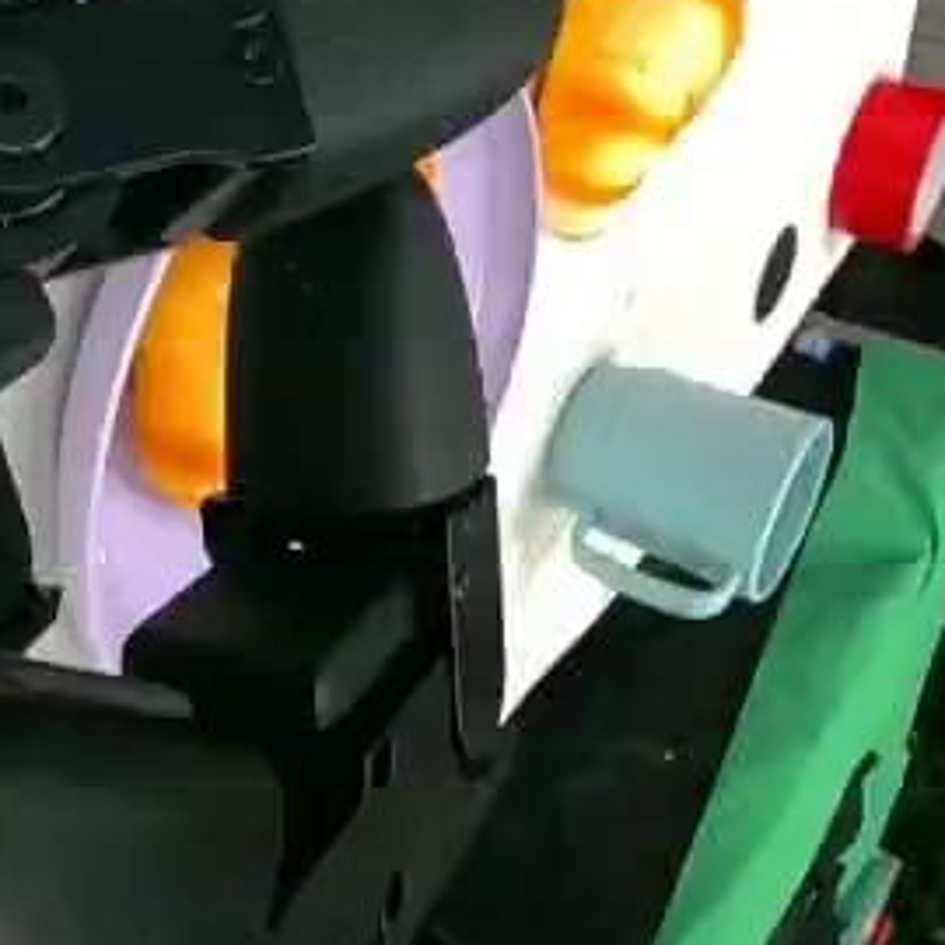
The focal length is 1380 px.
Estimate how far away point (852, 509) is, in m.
1.092
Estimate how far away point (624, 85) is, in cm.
42.3
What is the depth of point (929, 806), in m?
3.766
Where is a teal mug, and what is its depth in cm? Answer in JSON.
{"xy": [670, 467], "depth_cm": 53.5}
